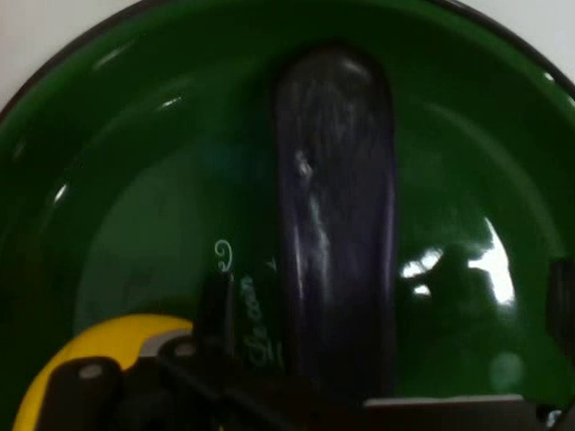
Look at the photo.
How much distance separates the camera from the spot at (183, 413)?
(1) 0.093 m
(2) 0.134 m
2
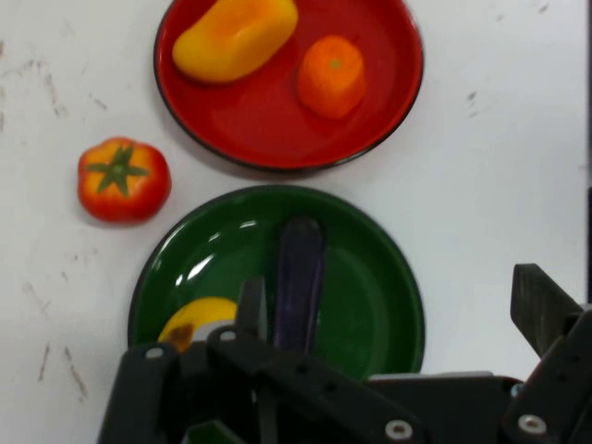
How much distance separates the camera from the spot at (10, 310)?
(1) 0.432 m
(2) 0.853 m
1
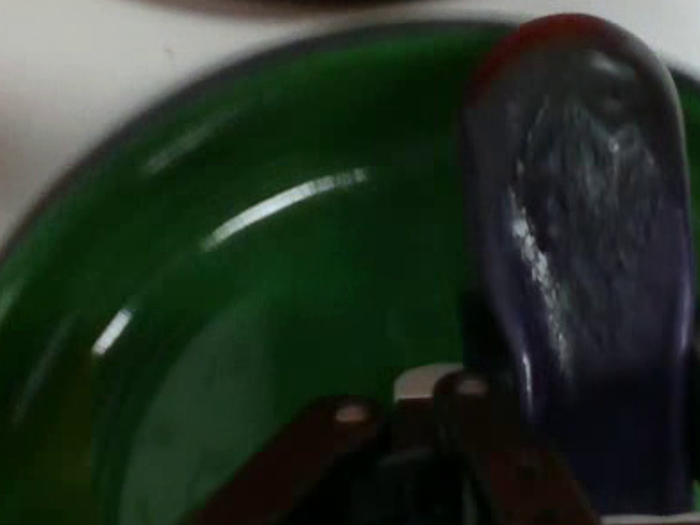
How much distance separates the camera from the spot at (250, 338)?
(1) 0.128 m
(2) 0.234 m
2
